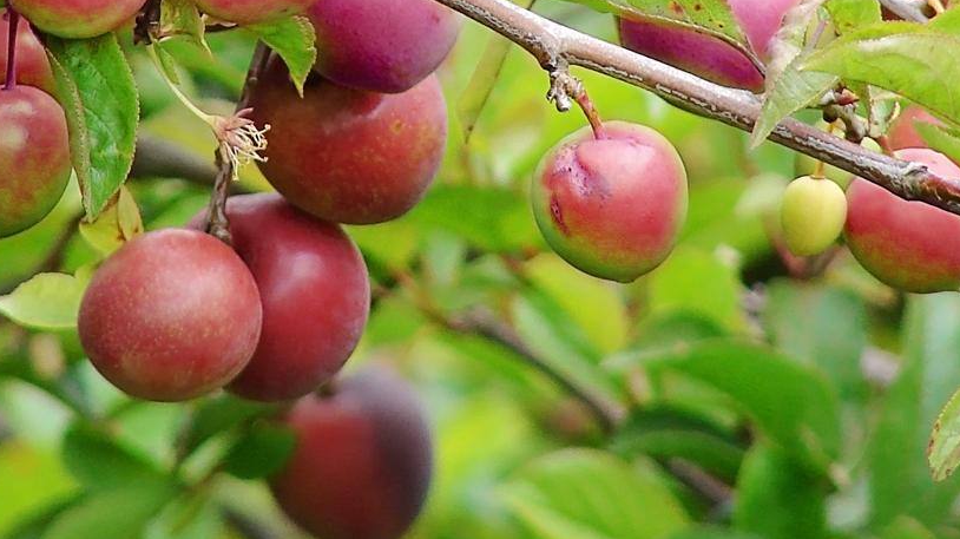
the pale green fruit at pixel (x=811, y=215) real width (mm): 10
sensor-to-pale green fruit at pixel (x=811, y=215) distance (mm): 397
